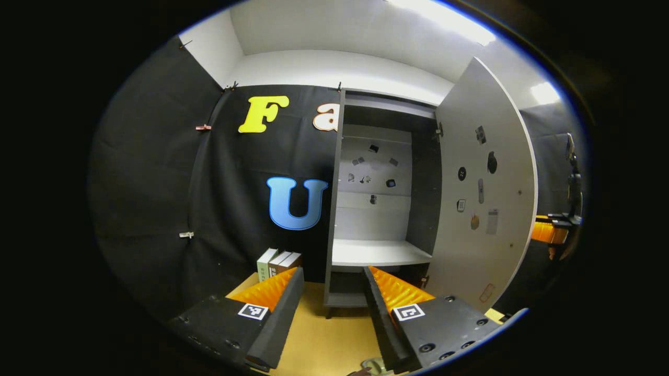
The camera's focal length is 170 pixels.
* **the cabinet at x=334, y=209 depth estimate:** 18.0 in
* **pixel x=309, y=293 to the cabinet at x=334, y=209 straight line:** 20.9 in
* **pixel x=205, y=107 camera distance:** 27.0 in
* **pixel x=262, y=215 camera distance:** 32.2 in
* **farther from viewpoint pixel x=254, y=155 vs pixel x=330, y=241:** pixel x=254, y=155
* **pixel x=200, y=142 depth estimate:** 29.1 in
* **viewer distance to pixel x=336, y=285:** 22.8 in
